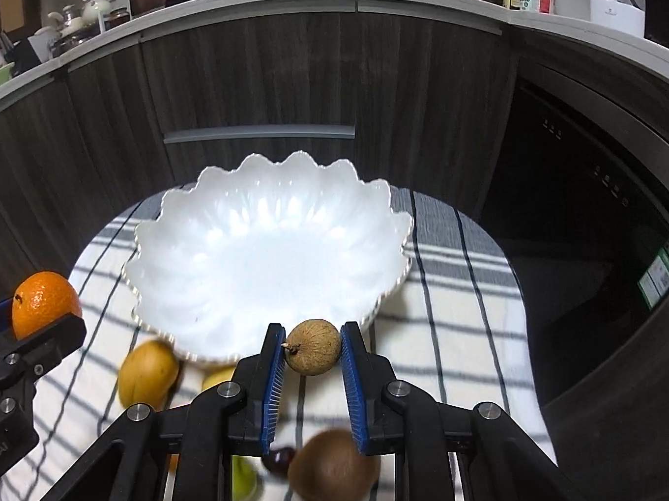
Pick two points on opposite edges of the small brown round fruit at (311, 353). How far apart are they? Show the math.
Real span ≈ 2.1 cm
Edge pixels: (311, 319), (311, 375)
Span in the image = 375 − 319 = 56 px
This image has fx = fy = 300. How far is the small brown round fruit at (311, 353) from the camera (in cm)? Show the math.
Depth = focal length × real span ÷ span in the image = 300 × 2.1 ÷ 56 = 11.2 cm
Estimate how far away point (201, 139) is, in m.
0.81
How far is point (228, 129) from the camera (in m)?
0.79
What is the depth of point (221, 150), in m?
0.83
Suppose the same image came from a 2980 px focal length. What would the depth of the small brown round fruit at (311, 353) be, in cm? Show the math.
Depth = focal length × real span ÷ span in the image = 2980 × 2.1 ÷ 56 = 111.8 cm
